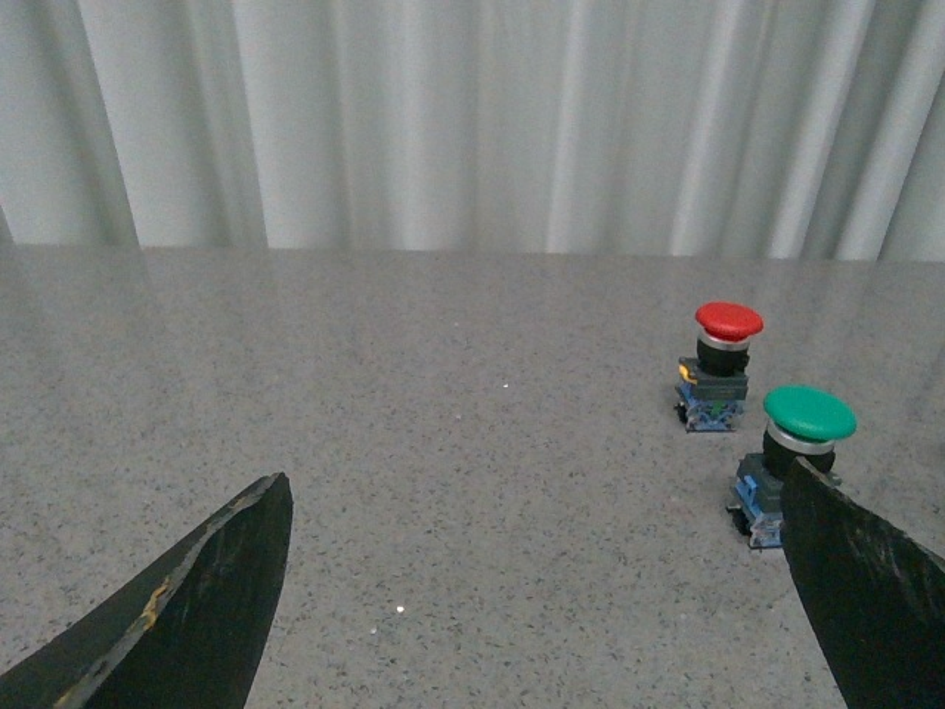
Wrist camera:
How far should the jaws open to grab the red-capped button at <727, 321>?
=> About 36 millimetres
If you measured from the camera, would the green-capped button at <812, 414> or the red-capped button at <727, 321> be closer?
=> The green-capped button
